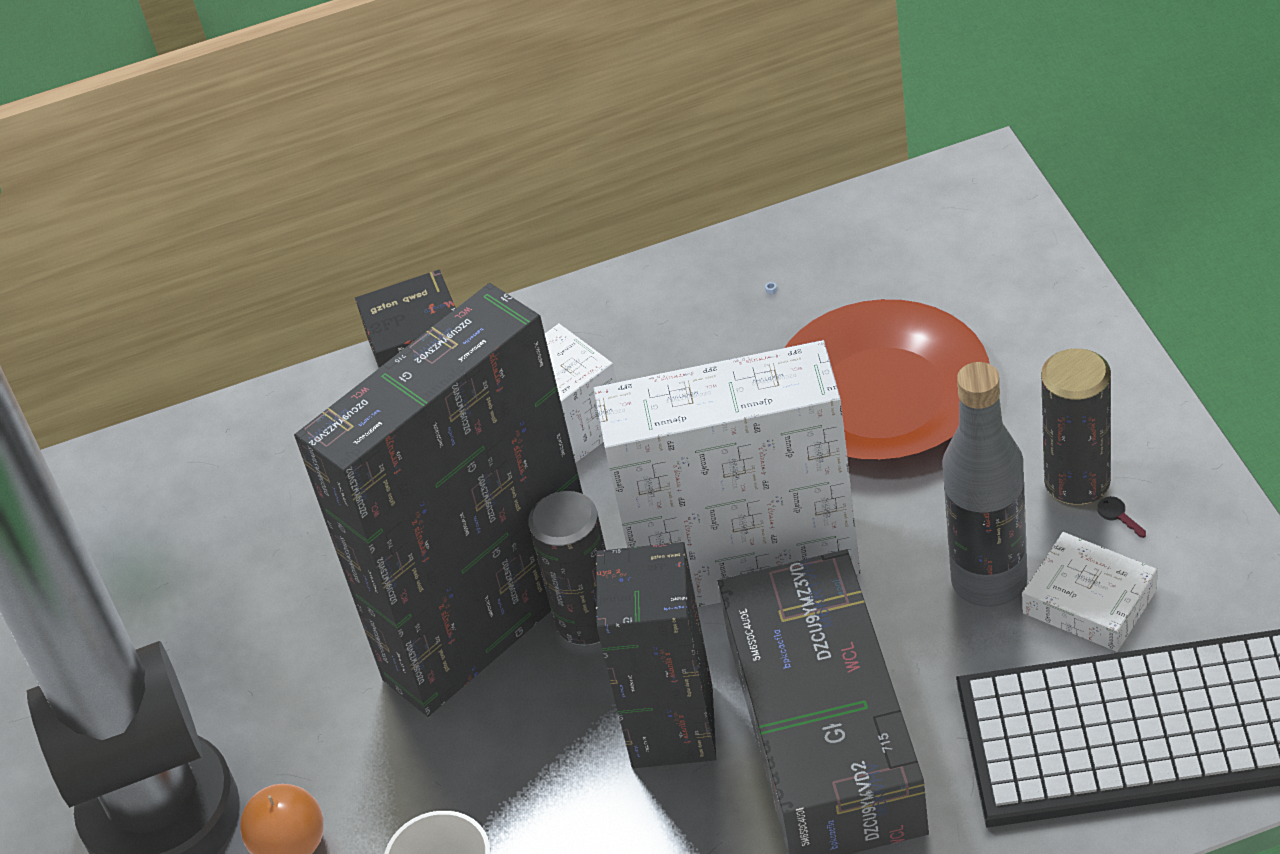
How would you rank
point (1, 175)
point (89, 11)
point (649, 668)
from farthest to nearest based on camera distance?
point (89, 11) → point (1, 175) → point (649, 668)

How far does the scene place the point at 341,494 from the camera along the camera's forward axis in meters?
1.765

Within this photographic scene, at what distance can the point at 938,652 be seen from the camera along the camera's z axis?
192.2cm

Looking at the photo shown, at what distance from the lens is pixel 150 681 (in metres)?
1.790

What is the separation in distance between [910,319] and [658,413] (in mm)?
375

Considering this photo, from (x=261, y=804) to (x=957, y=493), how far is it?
1.854 feet

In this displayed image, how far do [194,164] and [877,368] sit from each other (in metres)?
0.740

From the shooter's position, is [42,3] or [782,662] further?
[42,3]

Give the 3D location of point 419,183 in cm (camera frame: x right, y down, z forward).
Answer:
(-22.5, -24.8, 254.5)

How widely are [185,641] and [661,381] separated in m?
0.469

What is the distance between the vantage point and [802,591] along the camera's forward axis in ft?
6.191

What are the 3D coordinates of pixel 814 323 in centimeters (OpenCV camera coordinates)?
(15.0, -8.9, 214.4)

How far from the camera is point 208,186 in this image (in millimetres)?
2462

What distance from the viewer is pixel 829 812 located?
5.801 ft

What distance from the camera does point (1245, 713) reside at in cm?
182.7

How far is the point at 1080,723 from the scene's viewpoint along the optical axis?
1841mm

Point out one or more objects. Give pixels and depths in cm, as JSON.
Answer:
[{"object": "key", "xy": [1118, 512], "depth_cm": 198.5}, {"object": "can", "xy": [1076, 425], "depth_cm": 192.5}]

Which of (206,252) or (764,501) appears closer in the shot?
(764,501)
